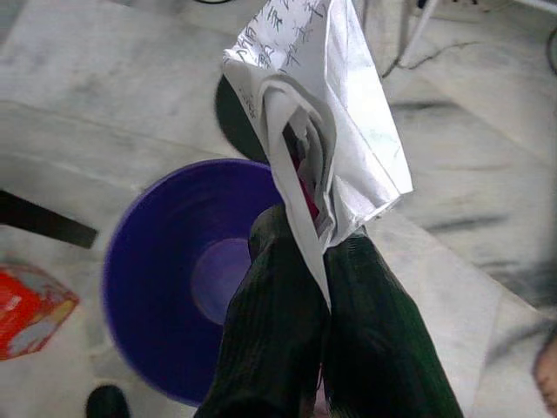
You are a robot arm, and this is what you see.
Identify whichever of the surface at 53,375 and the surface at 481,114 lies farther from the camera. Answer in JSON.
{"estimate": "surface at 481,114"}

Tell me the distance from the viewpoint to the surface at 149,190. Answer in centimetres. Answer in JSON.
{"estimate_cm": 38.4}

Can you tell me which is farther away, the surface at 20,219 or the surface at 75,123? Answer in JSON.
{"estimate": "surface at 75,123"}

